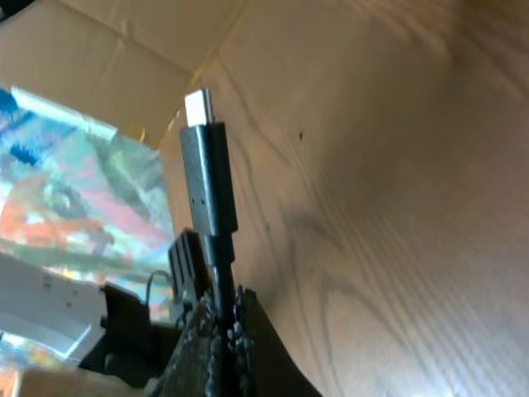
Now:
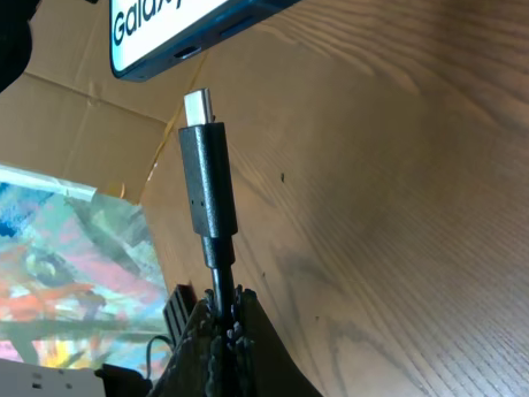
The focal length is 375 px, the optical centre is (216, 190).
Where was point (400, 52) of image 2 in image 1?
[441, 18]
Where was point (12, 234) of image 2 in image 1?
[33, 162]
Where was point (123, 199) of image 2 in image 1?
[142, 143]
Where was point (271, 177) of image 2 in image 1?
[290, 135]
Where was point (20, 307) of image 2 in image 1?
[34, 233]
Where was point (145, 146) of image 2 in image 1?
[170, 93]
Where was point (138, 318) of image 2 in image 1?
[143, 260]
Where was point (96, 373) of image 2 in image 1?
[99, 287]
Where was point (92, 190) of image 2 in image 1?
[113, 130]
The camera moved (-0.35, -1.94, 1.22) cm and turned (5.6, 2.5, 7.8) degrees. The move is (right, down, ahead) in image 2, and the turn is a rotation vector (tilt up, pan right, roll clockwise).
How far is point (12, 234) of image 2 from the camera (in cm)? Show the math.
Match in image 1: (33, 162)
Lens distortion: small
With the camera's turn undone = (33, 162) rotated by (-5.6, -2.5, -7.8) degrees = (13, 225)
Shift in y = 225 - 234 = -9 px, too small to triangulate
Depth by eye: about 87.2 cm
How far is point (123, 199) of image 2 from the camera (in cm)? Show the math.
Match in image 1: (142, 143)
Lens distortion: small
With the camera's turn undone = (142, 143) rotated by (-5.6, -2.5, -7.8) degrees = (122, 191)
Shift in y = 191 - 199 = -8 px, too small to triangulate
Depth by eye: about 91.3 cm
